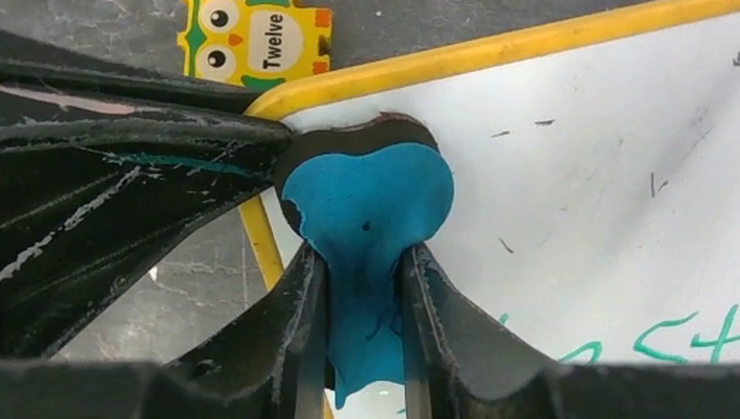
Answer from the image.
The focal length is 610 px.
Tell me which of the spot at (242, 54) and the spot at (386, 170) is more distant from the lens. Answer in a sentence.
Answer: Out of the spot at (242, 54) and the spot at (386, 170), the one further from the camera is the spot at (242, 54).
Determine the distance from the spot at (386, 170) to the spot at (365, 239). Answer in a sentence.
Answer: Between the spot at (386, 170) and the spot at (365, 239), the distance is 16 mm.
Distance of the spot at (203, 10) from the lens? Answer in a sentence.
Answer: The depth at the spot at (203, 10) is 275 mm.
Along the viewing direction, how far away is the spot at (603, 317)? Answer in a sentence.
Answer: The depth at the spot at (603, 317) is 198 mm.
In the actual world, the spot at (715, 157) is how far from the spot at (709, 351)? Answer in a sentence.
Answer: The estimated distance from the spot at (709, 351) to the spot at (715, 157) is 85 mm.
